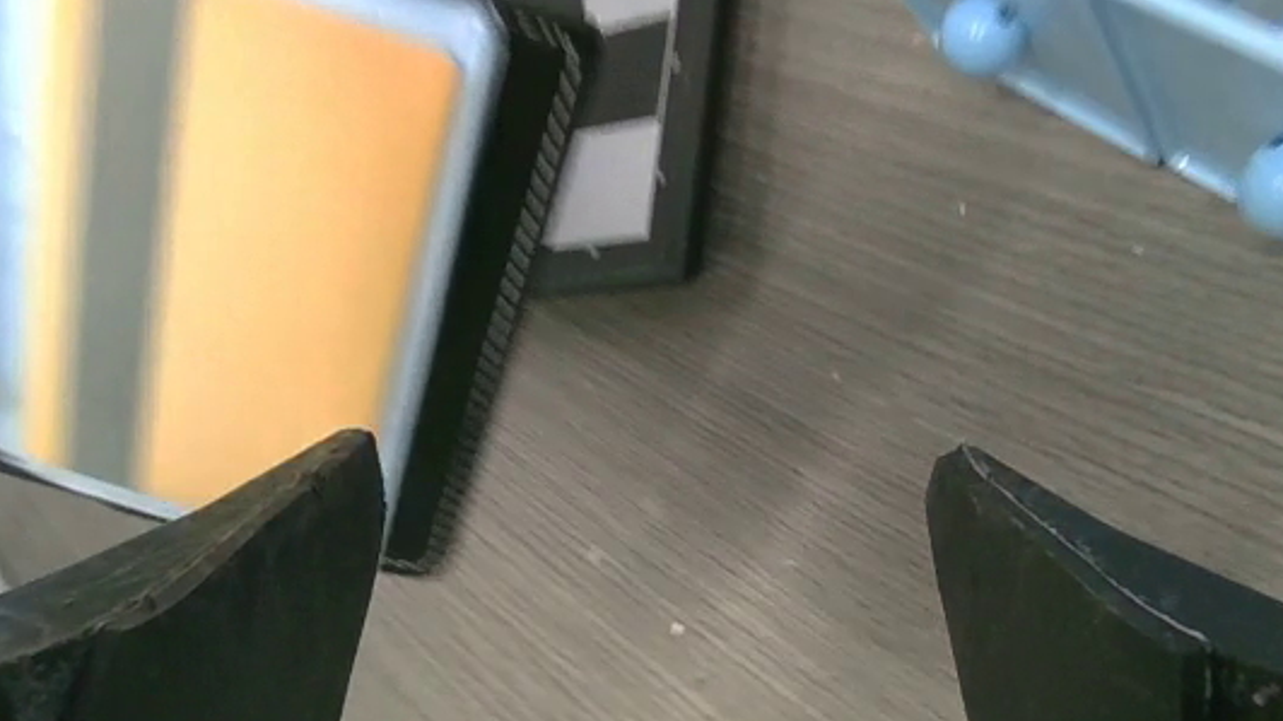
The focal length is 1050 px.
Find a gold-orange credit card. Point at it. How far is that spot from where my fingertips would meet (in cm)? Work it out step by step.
Where the fingertips would meet: at (652, 469), depth ≈ 14.9 cm
Gold-orange credit card: at (244, 124), depth ≈ 13.7 cm
Forward = object depth − fingertip depth = 13.7 − 14.9 = -1.2 cm
Right of the fingertips ≈ -5.4 cm
Down from the fingertips ≈ -4.7 cm
Total distance = √(forward² + right² + down²) = √((-1.2)² + (-5.4)² + (-4.7)²) = 7.3 cm
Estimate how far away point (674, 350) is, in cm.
29.9
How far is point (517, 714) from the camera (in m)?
0.293
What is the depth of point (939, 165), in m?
0.271
